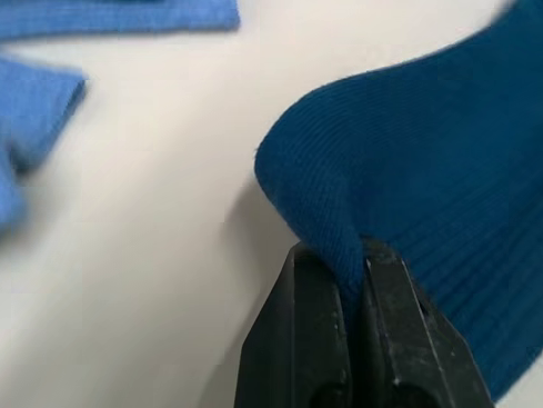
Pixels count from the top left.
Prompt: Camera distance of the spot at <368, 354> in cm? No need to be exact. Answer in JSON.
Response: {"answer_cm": 6}

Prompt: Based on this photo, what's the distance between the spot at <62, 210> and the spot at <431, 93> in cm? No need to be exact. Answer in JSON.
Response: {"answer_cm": 10}

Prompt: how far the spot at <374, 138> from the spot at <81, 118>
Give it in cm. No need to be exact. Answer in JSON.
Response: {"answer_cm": 8}

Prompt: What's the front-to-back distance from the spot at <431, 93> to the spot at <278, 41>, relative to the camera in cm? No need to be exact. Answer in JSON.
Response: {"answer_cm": 2}

